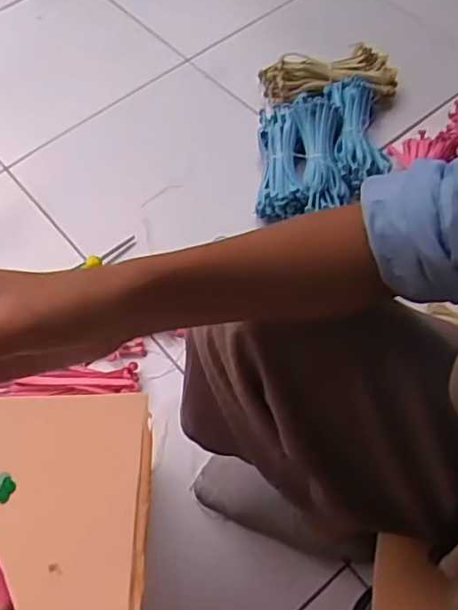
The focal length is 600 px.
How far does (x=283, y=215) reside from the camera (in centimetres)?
85.5

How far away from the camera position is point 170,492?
72.5 centimetres

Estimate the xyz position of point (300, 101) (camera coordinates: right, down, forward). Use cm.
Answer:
(10.8, -30.7, 89.6)

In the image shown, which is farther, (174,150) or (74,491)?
(174,150)

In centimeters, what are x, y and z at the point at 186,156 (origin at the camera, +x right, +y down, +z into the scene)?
(-8.2, -28.8, 115.0)

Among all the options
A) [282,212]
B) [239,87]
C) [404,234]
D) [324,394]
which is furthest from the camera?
[239,87]

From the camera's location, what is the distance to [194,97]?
3.571 feet

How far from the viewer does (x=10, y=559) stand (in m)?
0.459

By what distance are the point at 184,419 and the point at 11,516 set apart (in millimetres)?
192

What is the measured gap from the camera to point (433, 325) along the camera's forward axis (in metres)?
0.440

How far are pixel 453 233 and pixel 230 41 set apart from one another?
90.1 centimetres

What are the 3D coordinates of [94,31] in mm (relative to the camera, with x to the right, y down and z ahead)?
(-267, -543, 1166)

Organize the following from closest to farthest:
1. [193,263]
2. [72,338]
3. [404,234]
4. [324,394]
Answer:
[72,338], [193,263], [404,234], [324,394]

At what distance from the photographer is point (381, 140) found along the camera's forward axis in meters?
0.992

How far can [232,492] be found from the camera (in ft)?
2.291

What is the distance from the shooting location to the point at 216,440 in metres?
0.599

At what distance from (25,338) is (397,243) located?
224mm

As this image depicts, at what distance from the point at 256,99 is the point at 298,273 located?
0.877 metres

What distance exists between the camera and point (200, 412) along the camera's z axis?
0.573 meters

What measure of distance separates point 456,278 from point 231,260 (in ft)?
0.446

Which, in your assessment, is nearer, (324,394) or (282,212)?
(324,394)

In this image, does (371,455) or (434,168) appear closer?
(434,168)

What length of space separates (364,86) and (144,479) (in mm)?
706
